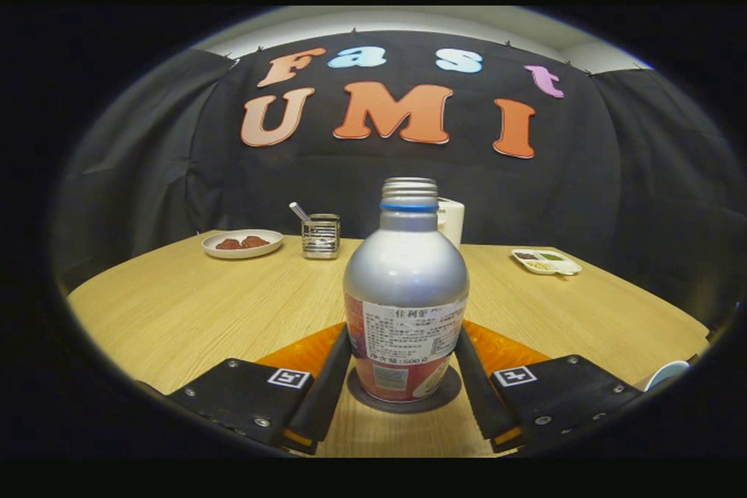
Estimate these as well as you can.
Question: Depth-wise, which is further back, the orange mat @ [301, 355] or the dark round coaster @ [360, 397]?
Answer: dark round coaster

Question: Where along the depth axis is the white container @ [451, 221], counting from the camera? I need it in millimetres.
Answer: 482

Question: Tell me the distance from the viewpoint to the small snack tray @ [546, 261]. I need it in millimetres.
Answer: 528

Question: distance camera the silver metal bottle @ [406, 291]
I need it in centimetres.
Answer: 9.8

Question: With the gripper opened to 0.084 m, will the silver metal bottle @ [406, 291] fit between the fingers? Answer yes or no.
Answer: Yes.

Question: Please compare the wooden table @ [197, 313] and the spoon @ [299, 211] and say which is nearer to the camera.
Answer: wooden table

